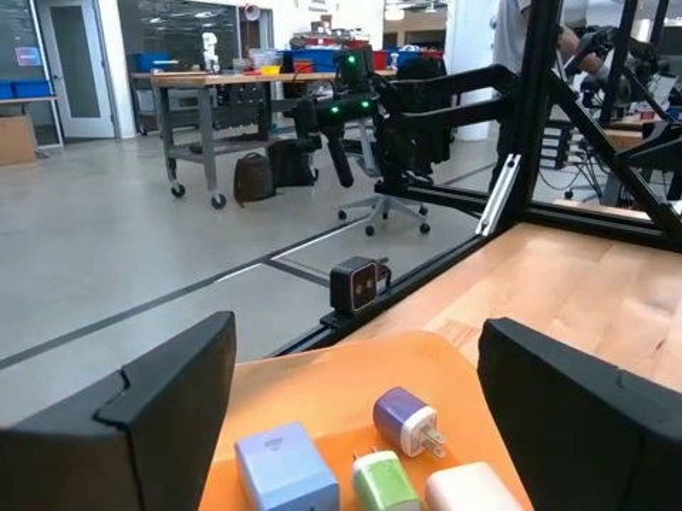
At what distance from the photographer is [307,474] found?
25.5cm

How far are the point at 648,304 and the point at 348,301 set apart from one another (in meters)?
0.33

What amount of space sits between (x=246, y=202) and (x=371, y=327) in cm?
337.3

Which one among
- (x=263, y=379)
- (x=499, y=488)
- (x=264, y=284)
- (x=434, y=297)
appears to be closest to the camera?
(x=499, y=488)

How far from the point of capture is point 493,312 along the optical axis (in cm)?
49.4

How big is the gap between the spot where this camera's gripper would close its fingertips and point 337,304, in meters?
0.37

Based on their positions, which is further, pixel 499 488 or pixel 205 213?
pixel 205 213

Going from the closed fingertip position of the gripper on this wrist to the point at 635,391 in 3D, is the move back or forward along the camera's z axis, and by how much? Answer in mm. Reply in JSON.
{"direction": "back", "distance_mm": 40}

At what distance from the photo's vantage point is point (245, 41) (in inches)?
208.43

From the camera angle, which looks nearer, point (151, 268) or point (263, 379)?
point (263, 379)

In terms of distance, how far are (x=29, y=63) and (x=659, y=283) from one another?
6490 millimetres

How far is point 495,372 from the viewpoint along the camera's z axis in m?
0.10

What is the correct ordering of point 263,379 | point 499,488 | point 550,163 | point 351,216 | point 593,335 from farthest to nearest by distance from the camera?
point 351,216, point 550,163, point 593,335, point 263,379, point 499,488

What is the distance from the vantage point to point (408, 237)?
300.2cm

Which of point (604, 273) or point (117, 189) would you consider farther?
point (117, 189)

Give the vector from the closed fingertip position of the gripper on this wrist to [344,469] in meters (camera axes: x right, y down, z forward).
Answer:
(-0.003, 0.121, 0.191)

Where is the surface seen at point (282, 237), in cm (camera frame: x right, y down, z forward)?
(-38.4, -11.5, 297.1)

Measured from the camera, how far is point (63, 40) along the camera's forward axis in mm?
5221

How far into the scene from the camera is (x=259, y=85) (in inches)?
143.07

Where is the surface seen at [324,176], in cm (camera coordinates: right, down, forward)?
(-16.4, -76.4, 447.1)

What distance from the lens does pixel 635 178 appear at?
2.114 ft

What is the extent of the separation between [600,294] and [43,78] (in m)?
6.49

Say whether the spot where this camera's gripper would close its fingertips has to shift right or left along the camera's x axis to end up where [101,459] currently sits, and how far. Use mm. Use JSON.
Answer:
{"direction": "left", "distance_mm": 32}

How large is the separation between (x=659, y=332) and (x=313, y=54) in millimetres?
3625

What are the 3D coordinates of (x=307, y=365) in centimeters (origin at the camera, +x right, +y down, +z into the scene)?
(-2.6, 8.4, 35.1)

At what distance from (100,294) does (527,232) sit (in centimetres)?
213.2

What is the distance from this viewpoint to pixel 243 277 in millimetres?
2435
